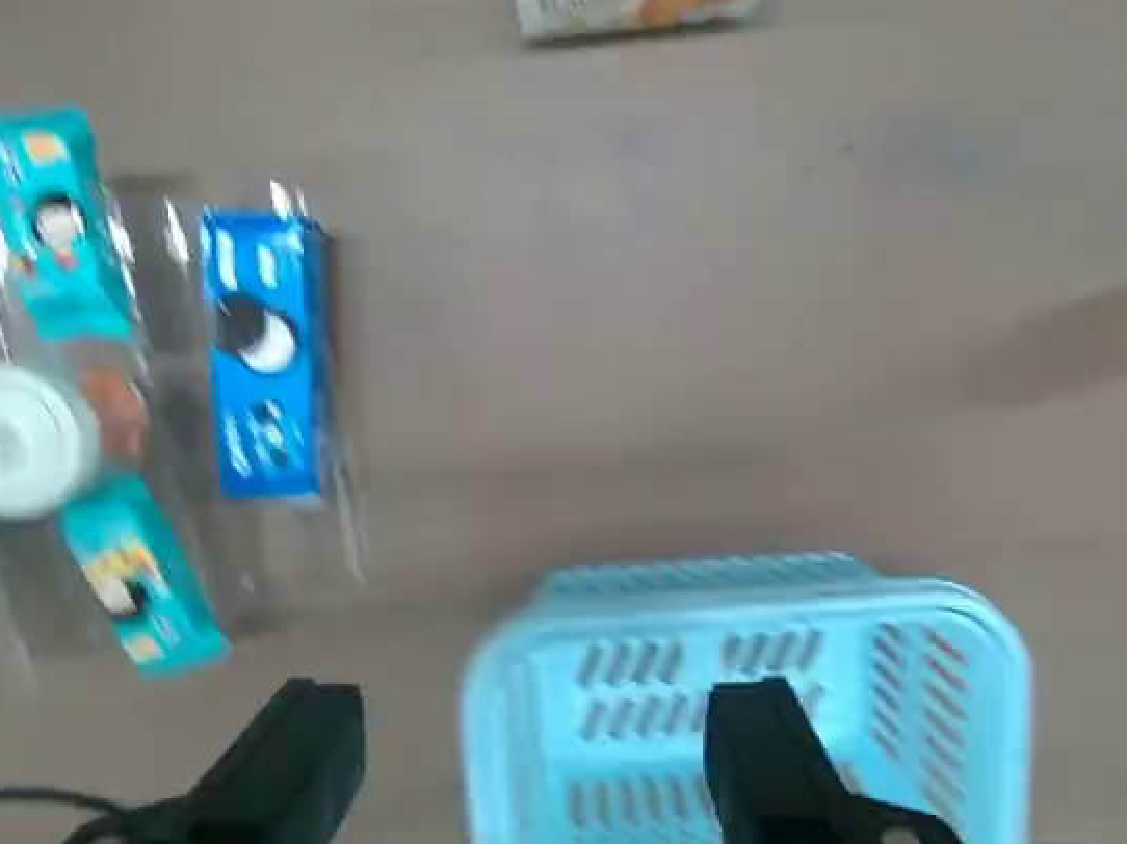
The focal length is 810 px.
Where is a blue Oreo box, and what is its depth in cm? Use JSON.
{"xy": [265, 260], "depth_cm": 48.9}
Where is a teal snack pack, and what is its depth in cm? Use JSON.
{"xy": [67, 271], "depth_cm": 44.6}
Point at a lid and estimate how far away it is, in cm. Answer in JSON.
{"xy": [11, 433], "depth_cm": 41.2}
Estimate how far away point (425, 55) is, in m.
0.548
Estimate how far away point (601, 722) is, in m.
0.639
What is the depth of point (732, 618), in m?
0.440
